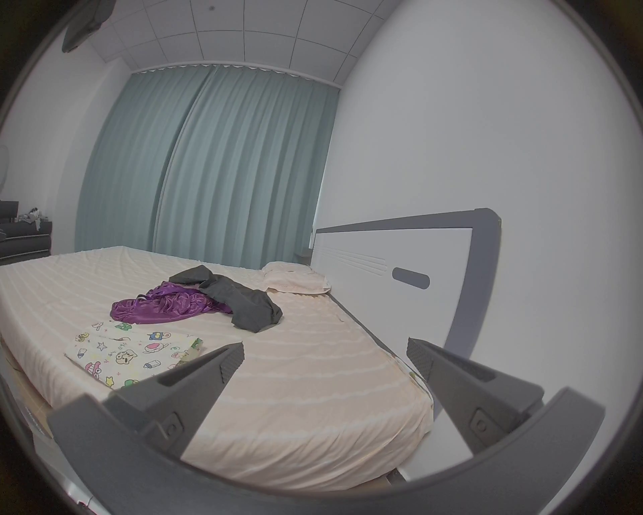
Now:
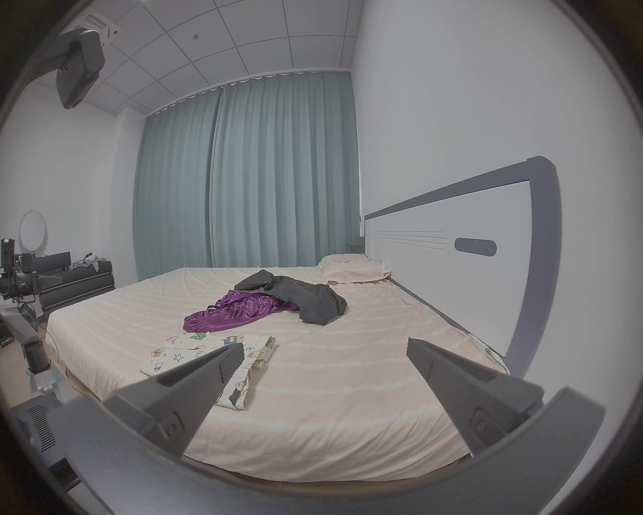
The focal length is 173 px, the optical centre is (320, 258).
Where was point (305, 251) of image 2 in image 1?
[251, 253]
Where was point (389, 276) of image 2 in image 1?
[329, 291]
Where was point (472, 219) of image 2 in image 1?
[412, 252]
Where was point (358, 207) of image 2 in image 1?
[312, 219]
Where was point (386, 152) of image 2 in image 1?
[349, 174]
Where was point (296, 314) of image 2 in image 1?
[229, 317]
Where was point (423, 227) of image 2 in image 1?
[367, 252]
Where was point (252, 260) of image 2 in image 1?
[195, 252]
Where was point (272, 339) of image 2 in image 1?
[200, 341]
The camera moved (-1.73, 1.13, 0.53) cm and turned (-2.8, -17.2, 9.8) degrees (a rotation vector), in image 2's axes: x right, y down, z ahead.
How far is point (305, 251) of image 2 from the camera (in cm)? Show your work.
In image 1: (251, 253)
Lens distortion: small
Without the rotation = (251, 253) rotated by (2.8, 17.2, -9.8) degrees = (305, 252)
Parallax in y = 252 - 251 = 1 px, too small to triangulate
Estimated depth: about 189.5 cm
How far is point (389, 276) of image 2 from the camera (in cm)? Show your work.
In image 1: (329, 291)
Lens distortion: small
Without the rotation = (329, 291) rotated by (2.8, 17.2, -9.8) degrees = (388, 277)
Parallax in x = 388 - 389 = -1 px, too small to triangulate
Estimated depth: about 101.2 cm
